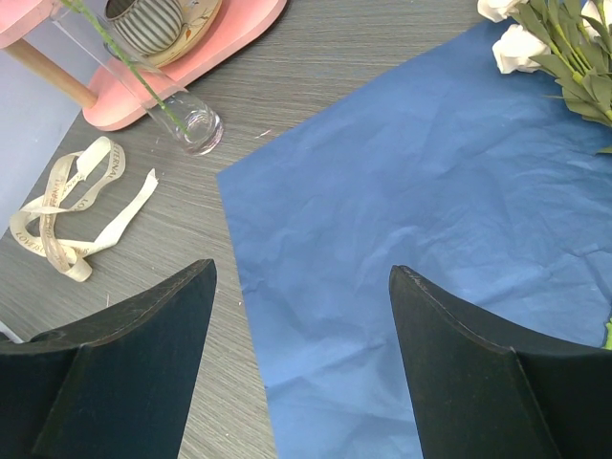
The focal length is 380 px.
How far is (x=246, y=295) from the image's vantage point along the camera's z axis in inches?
15.60

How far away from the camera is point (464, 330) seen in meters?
0.08

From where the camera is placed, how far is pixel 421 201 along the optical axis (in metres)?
0.36

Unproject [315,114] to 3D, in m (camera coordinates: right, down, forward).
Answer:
(0.009, -0.138, 0.452)

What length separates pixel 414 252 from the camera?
343 mm

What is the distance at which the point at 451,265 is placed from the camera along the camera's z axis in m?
0.33

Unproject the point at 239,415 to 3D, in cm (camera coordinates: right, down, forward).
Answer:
(-6.4, 17.6, 35.2)

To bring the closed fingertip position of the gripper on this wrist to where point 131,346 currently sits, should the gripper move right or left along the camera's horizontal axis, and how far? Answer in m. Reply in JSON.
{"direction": "left", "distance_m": 0.036}

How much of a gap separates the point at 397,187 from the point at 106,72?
55.3 centimetres

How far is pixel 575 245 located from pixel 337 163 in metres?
0.23

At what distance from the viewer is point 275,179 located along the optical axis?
43.8 centimetres

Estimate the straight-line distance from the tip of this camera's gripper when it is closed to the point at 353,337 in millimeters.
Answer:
208

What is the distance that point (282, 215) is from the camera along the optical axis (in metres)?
0.42

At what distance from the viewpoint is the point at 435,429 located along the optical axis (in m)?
0.10

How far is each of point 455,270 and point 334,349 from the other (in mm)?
128

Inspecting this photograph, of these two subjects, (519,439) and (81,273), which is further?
(81,273)

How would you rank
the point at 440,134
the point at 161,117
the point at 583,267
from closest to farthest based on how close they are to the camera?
the point at 583,267 → the point at 440,134 → the point at 161,117

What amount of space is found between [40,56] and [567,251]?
695 mm

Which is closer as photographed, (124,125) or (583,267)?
(583,267)

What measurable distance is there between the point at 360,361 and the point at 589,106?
0.28 meters

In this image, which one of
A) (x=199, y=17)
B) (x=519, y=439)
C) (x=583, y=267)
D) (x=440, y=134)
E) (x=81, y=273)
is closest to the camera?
(x=519, y=439)

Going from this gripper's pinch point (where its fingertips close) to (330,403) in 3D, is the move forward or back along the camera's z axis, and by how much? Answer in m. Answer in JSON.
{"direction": "forward", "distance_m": 0.174}

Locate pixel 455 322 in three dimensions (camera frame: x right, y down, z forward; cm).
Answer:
(3.5, 2.2, 8.7)

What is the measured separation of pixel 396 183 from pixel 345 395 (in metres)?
0.20

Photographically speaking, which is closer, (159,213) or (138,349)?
(138,349)

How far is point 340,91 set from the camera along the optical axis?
449mm

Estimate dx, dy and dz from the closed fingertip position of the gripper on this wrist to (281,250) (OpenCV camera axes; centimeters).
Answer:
(-2.5, 0.4, 25.1)
